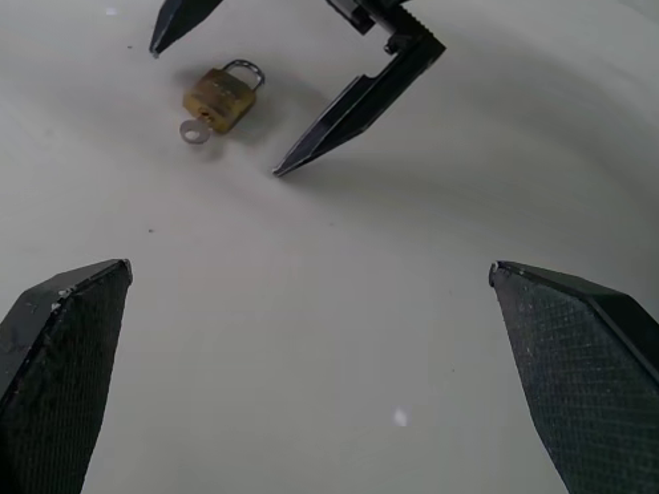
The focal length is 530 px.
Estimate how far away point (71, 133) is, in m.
0.205
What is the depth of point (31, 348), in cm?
6.5
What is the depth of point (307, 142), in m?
0.210
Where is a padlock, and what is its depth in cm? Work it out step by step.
Pixel: (219, 98)
Edges: (208, 74), (246, 113)
Apparent size = √((246 − 208)² + (113 − 74)²) = 54 px
Real size ≈ 2.4 cm
Depth = focal length × real size ÷ apparent size = 530 × 2.4 ÷ 54 = 23.6 cm
